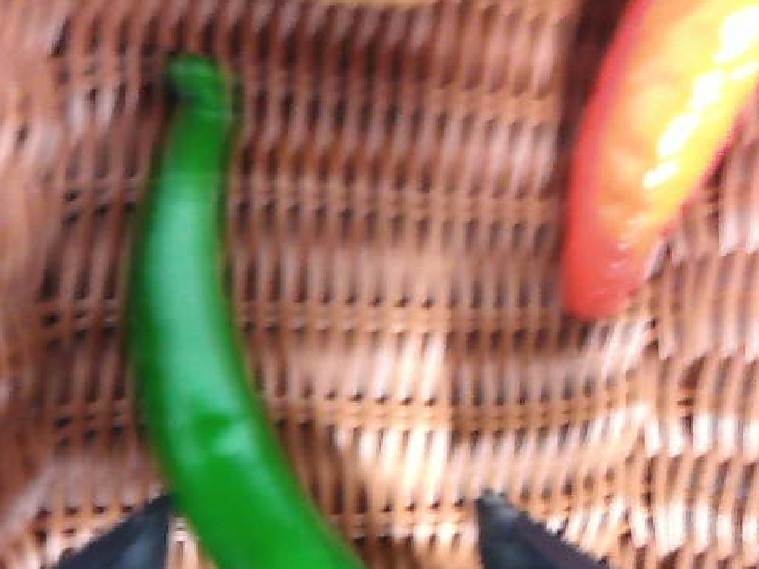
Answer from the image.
Prompt: If the camera were rotated 180 degrees about its viewing axis, would the carrot appear to the right of the gripper?
Response: No.

Prompt: In a swap of the pepper located at (x=222, y=467) and the carrot, is the pepper located at (x=222, y=467)'s trip across the image toward the left or right?
Response: Right.

Prompt: Which vertical line of a 3x3 composition grid lies farther from the pepper located at (x=222, y=467): right or left?
Response: Right.

